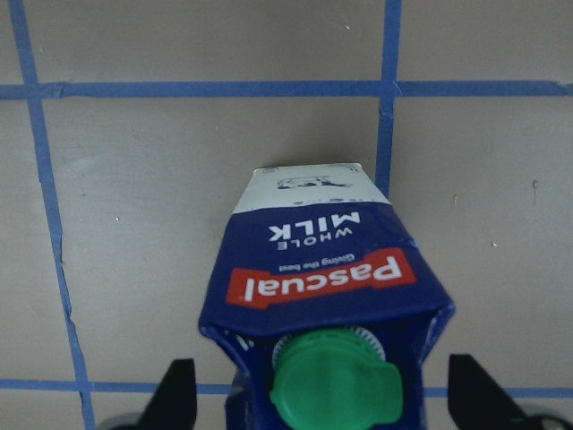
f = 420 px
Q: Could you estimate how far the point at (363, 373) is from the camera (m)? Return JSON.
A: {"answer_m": 0.11}
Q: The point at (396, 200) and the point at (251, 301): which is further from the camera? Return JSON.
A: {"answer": "point at (396, 200)"}
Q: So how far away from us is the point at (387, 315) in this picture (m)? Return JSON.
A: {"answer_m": 0.11}
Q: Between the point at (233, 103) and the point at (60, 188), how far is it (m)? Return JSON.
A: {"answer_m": 0.14}
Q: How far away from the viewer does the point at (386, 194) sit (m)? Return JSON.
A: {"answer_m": 0.29}
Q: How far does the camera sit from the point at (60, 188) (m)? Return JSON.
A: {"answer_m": 0.30}
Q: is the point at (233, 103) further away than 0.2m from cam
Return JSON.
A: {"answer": true}
